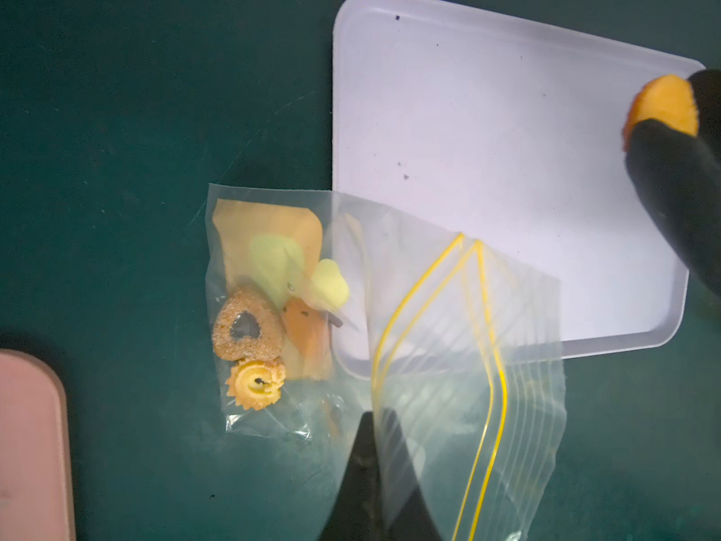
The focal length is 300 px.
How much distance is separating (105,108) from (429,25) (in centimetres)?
22.6

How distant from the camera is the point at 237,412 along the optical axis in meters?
0.237

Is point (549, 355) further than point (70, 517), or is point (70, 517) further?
point (549, 355)

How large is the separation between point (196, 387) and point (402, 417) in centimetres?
15.9

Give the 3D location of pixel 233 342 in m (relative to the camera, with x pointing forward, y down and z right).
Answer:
(0.208, 0.044, -0.084)

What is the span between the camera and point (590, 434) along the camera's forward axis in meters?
0.320

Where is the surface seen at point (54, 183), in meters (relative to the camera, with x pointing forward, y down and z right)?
(0.195, -0.050, -0.186)

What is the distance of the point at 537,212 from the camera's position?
265 mm

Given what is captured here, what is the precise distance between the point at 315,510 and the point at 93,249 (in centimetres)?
24.9

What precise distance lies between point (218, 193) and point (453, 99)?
18.9 centimetres

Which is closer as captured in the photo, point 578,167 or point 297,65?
point 297,65

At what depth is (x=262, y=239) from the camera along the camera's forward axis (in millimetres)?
215

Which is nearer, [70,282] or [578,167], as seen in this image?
[70,282]

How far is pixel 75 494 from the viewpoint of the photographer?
22.4 cm

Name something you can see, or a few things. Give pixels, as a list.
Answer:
- resealable bag (441, 375)

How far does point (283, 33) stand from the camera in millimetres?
206

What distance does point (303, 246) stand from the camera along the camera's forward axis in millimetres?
217

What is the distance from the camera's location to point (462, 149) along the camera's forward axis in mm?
242
